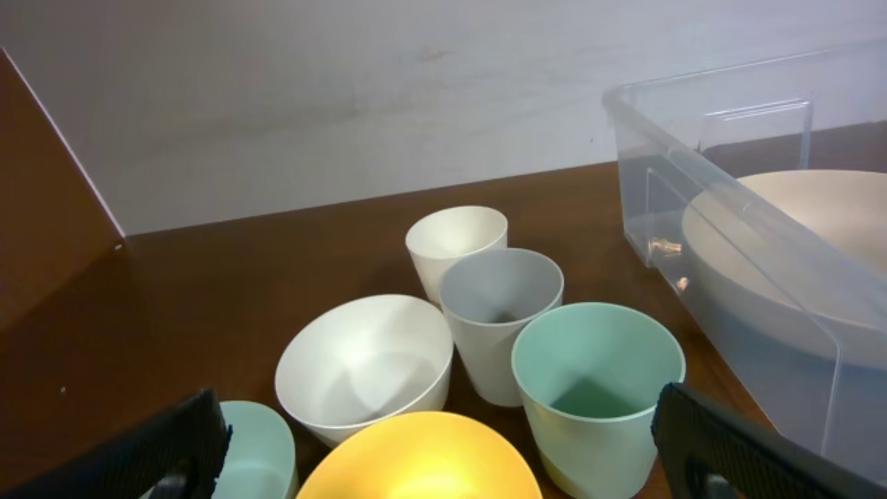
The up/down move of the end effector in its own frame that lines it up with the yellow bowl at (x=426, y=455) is 13.6 cm down.
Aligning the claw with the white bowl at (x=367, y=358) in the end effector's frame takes 6.1 cm to the left and 16.1 cm down.
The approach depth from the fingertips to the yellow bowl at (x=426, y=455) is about 10.0 cm.
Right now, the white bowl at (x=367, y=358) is 27.3 cm from the gripper tips.
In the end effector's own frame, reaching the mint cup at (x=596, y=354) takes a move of 8.6 cm to the right, 9.2 cm down and 13.2 cm forward.
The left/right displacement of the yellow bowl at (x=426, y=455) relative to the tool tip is 1.0 cm to the left.
